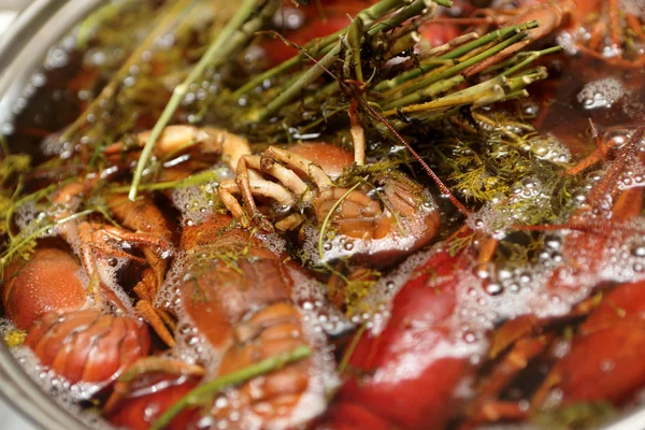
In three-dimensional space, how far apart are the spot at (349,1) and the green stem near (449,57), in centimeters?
About 9.1cm apart.
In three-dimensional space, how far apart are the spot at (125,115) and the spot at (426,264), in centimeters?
About 14.8cm apart.
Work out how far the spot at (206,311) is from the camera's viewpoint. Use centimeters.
Its depth is about 29.0cm.
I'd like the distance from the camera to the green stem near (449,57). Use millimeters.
Estimated at 305mm.
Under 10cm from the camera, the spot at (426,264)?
No
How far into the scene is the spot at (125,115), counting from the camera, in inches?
The depth is 14.6in.
